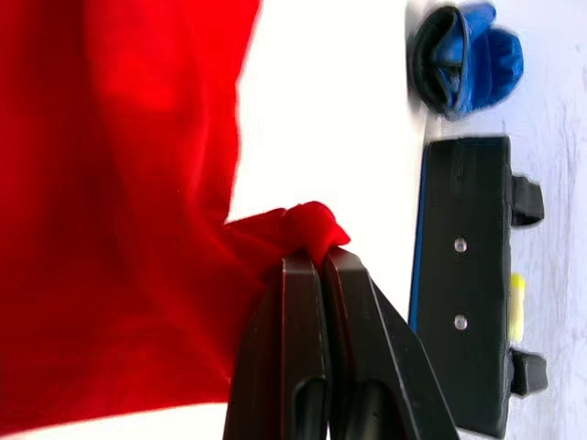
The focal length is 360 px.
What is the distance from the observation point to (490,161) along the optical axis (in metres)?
0.406

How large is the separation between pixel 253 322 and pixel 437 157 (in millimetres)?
417

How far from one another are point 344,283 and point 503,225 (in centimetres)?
37.7

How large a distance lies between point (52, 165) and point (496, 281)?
0.392 metres

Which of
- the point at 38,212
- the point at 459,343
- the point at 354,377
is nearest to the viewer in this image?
the point at 354,377

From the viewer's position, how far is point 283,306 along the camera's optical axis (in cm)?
6.6

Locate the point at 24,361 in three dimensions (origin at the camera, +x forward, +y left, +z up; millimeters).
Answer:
(97, 73, -39)

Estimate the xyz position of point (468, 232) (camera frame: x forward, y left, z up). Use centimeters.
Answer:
(39.7, -19.3, -1.7)

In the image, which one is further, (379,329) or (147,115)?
(147,115)

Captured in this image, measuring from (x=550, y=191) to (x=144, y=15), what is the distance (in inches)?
23.72

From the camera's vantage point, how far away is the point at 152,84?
117 mm

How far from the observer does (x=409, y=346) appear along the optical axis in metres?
0.063

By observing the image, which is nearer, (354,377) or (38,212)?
(354,377)

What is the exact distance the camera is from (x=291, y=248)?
0.295 feet

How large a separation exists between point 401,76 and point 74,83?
324 mm

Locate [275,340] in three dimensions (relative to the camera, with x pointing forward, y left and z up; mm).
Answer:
(63, 3, -22)

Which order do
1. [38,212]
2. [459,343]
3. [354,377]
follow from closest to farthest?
[354,377] → [38,212] → [459,343]

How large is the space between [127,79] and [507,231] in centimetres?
39.3

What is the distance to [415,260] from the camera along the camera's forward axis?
408 millimetres

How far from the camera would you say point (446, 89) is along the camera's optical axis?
14.96 inches

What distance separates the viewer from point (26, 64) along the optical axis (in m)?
0.106

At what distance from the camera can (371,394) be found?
0.057 m

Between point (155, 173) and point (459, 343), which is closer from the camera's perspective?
point (155, 173)
